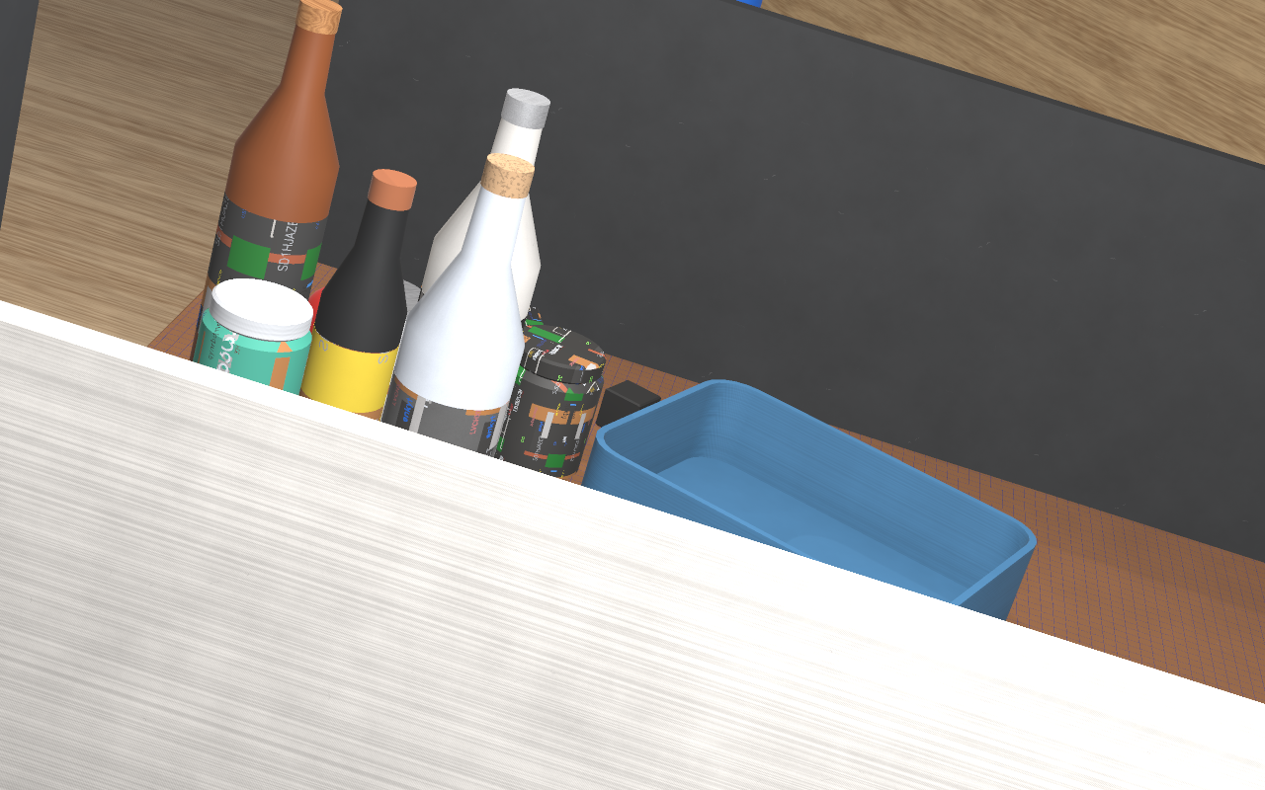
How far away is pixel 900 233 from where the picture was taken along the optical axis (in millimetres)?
2009

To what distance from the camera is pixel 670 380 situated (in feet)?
6.197

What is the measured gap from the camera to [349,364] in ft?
4.894

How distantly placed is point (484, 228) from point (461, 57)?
2.295 ft

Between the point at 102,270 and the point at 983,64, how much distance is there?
108.17 inches

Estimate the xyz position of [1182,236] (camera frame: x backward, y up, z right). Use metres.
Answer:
(-1.972, 0.142, 0.492)

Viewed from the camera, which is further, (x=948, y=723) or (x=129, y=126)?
(x=129, y=126)

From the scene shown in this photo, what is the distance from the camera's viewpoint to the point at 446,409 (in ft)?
4.484

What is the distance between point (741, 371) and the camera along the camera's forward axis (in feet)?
6.830

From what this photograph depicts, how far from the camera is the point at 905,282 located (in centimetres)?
202.6

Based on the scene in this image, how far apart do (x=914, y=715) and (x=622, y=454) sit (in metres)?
0.644

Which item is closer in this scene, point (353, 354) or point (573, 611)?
point (573, 611)

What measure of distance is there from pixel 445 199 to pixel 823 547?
58.7cm

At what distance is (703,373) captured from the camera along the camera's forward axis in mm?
2088

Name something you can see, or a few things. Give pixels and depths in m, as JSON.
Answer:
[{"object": "jar", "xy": [552, 401], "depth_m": 1.609}]

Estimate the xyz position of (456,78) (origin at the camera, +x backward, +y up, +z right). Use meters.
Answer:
(-2.017, 0.290, -0.162)

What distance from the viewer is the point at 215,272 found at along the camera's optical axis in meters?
1.596

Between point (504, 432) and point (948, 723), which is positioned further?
point (504, 432)
